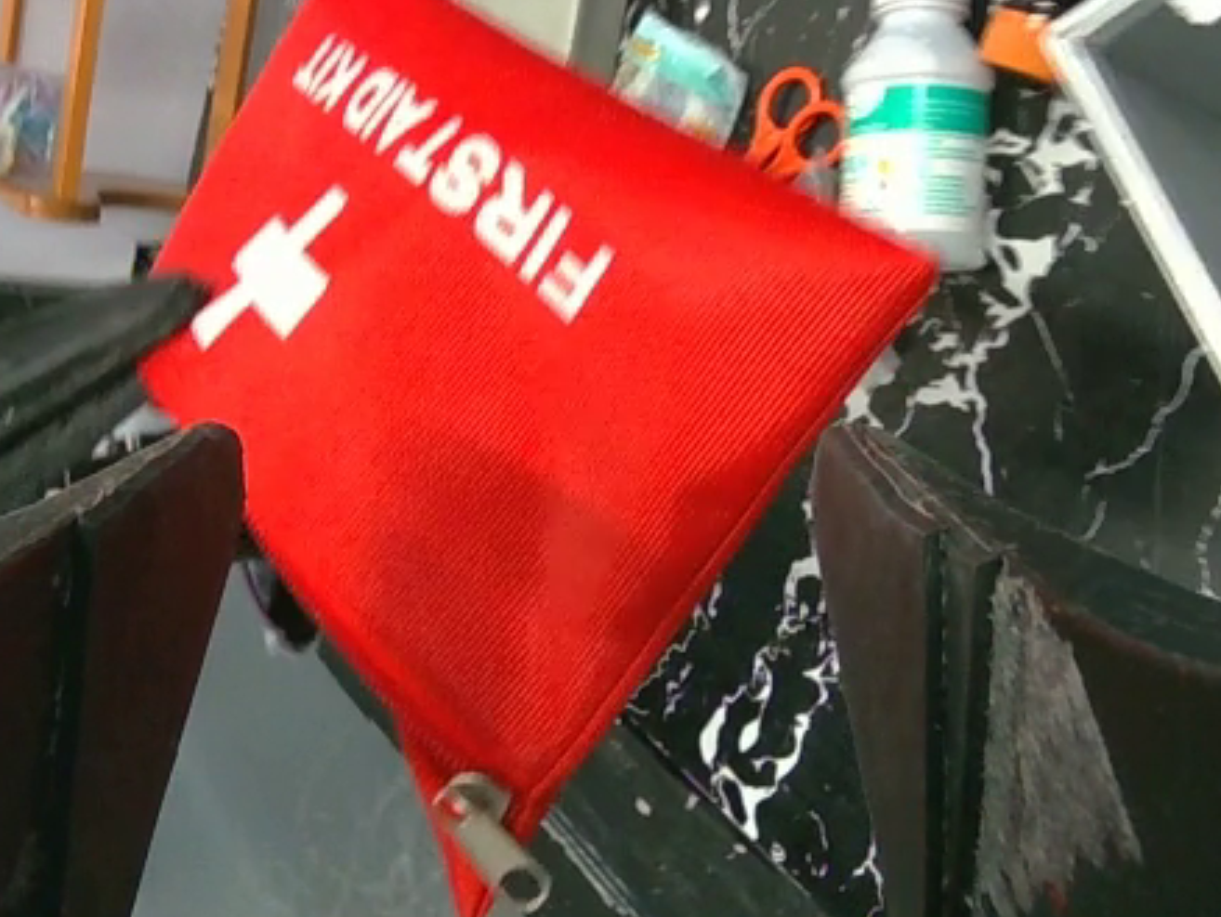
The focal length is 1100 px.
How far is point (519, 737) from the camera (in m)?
0.172
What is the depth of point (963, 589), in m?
0.095
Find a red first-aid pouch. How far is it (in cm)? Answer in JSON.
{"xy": [522, 341], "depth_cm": 17.4}
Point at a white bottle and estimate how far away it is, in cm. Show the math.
Pixel: (921, 82)
Opposite edges: (848, 110), (988, 110)
Size in the image = 988 - 848 = 140 px
Real size ≈ 4.2 cm
Distance from the camera = focal length × real size / size in the image = 1100 × 4.2 / 140 = 33.0 cm
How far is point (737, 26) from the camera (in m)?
0.435
